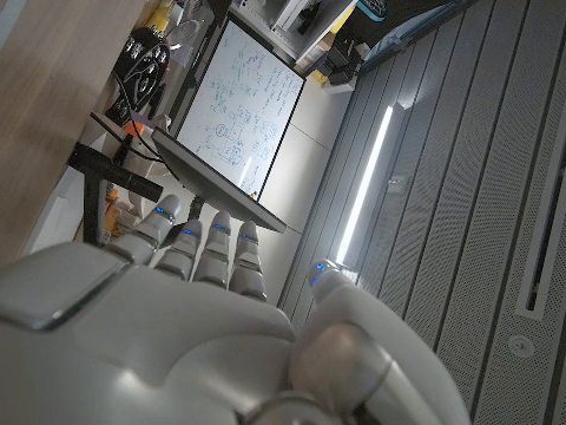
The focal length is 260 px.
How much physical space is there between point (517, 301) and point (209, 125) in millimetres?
1955

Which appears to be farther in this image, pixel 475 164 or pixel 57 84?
pixel 475 164

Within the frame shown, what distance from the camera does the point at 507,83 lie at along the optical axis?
155.8 centimetres

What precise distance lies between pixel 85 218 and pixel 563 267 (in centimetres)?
161.1

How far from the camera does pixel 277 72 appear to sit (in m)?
2.197

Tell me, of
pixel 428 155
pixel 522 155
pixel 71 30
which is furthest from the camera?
pixel 428 155

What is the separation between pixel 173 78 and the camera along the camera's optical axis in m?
1.808

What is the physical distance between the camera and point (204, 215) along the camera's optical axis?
2.213m

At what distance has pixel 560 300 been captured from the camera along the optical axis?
1.064 metres

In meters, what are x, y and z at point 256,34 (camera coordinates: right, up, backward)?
(-0.228, 1.337, -2.154)

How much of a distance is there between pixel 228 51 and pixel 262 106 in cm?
44.9

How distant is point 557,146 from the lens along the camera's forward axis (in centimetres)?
126.5

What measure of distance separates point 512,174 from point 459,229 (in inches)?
12.72

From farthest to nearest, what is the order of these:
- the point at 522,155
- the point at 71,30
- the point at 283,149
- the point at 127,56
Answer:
the point at 283,149
the point at 522,155
the point at 127,56
the point at 71,30

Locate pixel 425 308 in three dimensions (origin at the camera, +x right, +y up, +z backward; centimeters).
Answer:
(73.7, -46.8, -143.1)

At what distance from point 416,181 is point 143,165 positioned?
1.643 m

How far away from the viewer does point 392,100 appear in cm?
230.4

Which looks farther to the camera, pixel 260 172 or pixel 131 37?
pixel 260 172

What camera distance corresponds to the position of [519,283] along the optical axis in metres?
1.174

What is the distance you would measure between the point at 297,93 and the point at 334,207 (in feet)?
3.164

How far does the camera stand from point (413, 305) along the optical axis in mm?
1490

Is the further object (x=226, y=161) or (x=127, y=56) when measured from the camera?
(x=226, y=161)

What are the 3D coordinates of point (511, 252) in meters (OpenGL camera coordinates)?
(0.996, -0.163, -1.240)
